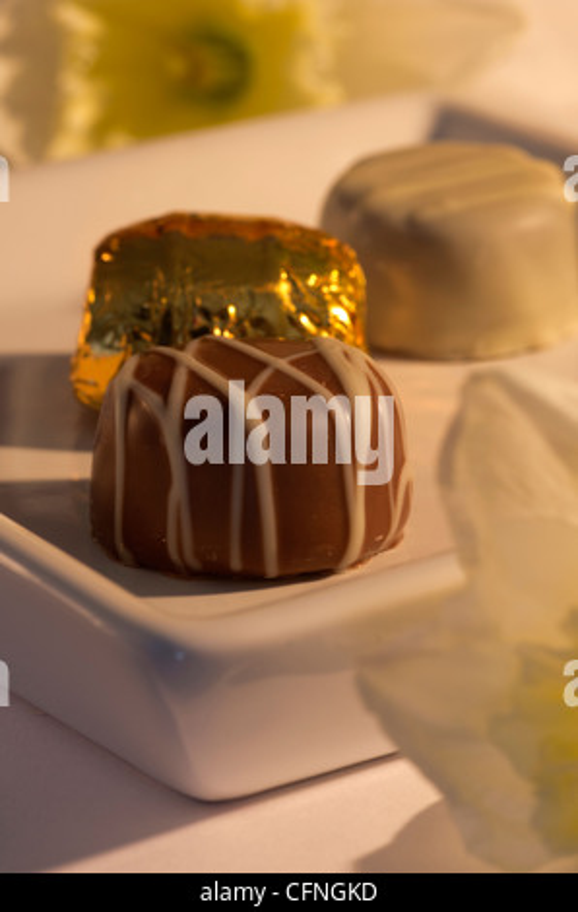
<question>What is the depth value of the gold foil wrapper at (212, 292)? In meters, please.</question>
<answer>0.290 m</answer>
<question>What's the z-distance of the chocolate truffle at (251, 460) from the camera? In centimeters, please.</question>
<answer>25.3 cm</answer>
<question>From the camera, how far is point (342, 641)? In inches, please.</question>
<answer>9.3 in</answer>
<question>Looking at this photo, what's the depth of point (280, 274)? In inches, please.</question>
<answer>11.5 in</answer>
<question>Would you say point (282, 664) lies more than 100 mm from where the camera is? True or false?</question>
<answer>true</answer>
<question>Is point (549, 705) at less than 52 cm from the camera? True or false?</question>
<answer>true</answer>
